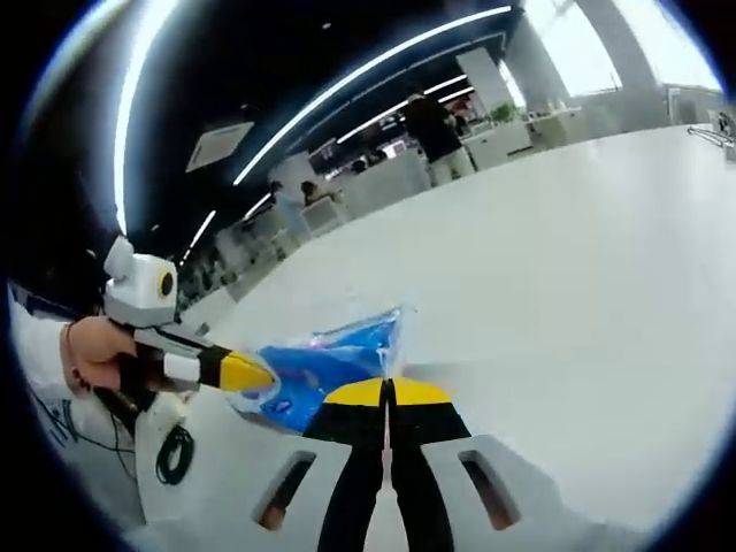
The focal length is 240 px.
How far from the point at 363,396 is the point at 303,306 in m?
0.411

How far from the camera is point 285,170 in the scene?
4956 millimetres

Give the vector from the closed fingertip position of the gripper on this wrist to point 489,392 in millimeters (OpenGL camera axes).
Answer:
(64, -32, -15)

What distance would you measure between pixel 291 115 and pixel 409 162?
3.627 meters

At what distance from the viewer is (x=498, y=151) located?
2351 mm

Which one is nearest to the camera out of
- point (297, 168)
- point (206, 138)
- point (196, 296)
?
point (206, 138)

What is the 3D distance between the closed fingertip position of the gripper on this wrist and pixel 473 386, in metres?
0.069

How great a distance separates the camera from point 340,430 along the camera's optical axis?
0.201 ft

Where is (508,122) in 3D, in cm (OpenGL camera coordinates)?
(164.2, 188.6, -242.8)

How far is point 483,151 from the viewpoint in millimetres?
2388

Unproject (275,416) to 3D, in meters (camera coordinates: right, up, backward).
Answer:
(-0.092, -0.129, -0.167)

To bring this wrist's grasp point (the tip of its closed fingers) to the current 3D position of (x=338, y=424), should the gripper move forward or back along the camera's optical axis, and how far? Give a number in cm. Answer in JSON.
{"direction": "back", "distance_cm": 6.3}

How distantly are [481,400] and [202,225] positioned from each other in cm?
571.4

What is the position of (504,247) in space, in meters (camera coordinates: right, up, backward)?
(0.159, 0.026, -0.289)

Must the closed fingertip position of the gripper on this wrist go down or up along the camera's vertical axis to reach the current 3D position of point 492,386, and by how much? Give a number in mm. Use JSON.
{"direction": "down", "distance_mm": 29}

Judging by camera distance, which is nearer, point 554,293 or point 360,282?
point 554,293

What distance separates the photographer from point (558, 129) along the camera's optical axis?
1968 mm

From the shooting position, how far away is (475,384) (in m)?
0.154

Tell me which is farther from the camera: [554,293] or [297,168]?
[297,168]

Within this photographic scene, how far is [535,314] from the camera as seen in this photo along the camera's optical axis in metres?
0.176

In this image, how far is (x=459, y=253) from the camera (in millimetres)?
338

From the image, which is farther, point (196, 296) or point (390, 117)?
point (196, 296)

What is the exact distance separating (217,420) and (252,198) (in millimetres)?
5484

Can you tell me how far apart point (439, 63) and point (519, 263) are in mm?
5723

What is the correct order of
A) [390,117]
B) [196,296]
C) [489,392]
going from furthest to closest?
[196,296] → [390,117] → [489,392]

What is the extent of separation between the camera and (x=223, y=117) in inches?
87.56

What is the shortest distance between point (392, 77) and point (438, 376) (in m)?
5.545
